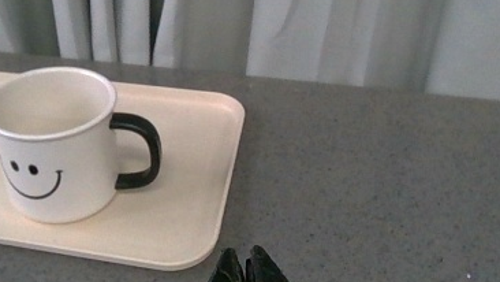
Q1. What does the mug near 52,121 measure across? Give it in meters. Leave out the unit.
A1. 0.10

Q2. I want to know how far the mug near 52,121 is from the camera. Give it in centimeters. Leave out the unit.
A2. 43

